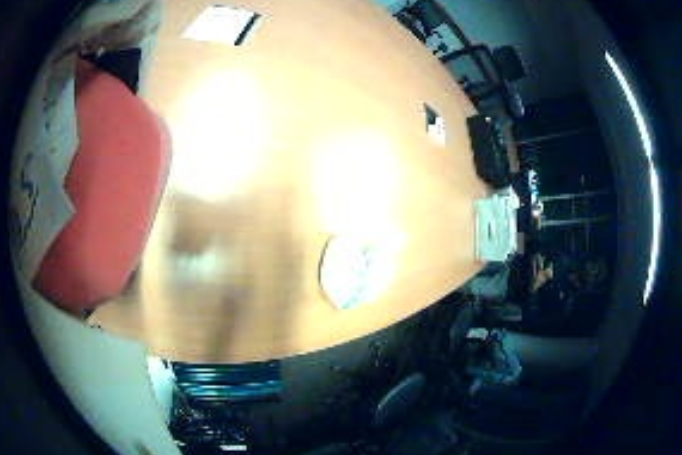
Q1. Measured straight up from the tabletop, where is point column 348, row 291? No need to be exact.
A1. Point column 348, row 291 is 9 cm above the tabletop.

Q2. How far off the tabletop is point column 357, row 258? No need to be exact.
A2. Measured up from the tabletop, point column 357, row 258 is at 10 cm.

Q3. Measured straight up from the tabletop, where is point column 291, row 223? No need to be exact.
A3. Measured up from the tabletop, point column 291, row 223 is at 0 cm.

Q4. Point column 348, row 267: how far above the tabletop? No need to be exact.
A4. Measured up from the tabletop, point column 348, row 267 is at 9 cm.

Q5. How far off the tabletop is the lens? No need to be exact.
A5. The lens's height over the tabletop is 31 cm.

